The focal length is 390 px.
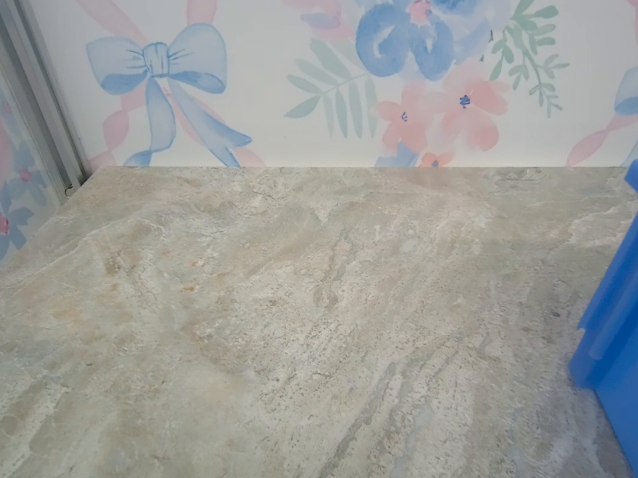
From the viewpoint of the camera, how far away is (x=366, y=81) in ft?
1.42

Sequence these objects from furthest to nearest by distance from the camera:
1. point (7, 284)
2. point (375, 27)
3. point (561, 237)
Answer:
point (375, 27), point (561, 237), point (7, 284)

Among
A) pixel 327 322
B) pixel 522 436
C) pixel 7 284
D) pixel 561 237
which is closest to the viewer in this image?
pixel 522 436

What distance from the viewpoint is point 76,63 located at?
1.402ft

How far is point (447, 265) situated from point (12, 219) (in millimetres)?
419

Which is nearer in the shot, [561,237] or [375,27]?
[561,237]

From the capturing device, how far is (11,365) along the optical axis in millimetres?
238

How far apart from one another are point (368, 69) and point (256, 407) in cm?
34.4

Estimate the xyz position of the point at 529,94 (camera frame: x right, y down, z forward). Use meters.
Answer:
(0.232, -0.146, 0.438)

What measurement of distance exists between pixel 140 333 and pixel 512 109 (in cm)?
42.8

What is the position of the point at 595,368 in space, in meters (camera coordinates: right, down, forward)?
(0.147, 0.065, 0.198)

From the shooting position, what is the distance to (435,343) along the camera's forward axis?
0.24 metres

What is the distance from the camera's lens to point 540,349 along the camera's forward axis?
9.37 inches

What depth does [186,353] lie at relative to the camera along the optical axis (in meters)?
0.24

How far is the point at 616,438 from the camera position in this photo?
7.42 inches

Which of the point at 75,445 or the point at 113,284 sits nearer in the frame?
the point at 75,445

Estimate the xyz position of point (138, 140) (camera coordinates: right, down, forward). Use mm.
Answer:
(-206, -103, 467)

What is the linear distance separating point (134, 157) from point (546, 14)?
1.527 ft

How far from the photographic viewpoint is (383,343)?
0.805 feet

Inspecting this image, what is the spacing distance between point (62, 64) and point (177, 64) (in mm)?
119

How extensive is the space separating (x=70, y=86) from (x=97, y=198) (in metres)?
0.13

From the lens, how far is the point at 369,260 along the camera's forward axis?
1.028ft

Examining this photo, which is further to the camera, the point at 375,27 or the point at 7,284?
the point at 375,27
